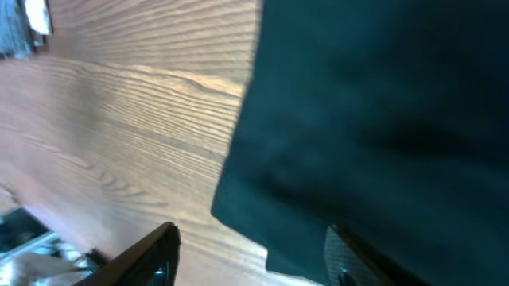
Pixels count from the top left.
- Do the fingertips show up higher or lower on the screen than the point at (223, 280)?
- Higher
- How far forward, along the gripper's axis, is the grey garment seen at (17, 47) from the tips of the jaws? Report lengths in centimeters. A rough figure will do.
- 29 centimeters
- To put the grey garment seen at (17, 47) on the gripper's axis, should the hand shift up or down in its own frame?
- Up
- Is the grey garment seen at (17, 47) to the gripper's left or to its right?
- Left
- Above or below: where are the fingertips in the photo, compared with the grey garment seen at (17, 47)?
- Below
